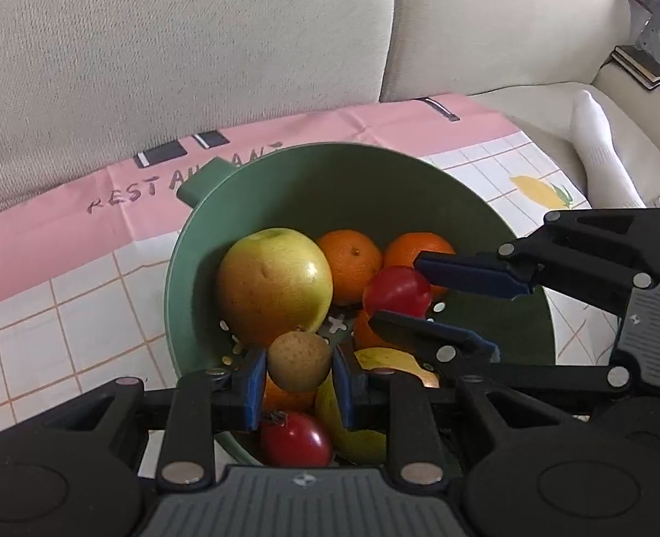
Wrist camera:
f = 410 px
Farther one, the surface at (135,251) or the surface at (292,307)? Answer: The surface at (135,251) lies farther out.
Which is farther from the spot the photo was taken from, the surface at (466,17) or the surface at (13,269)? Answer: That's the surface at (466,17).
Estimate the distance that separates the surface at (13,83) and the surface at (168,203). Answer: 16.2 cm or so.
What distance is the surface at (168,203) from the camera at? Answer: Depth: 27.1 cm.
depth from camera for the surface at (400,232) Answer: It's about 26.0 cm away.
How long would a straight line from the surface at (13,269) to the surface at (400,232) be? Answer: ~26.7 cm
Measure the straight-line distance from the surface at (292,307) to the surface at (135,251). Answer: Best guess: 12.1 cm.
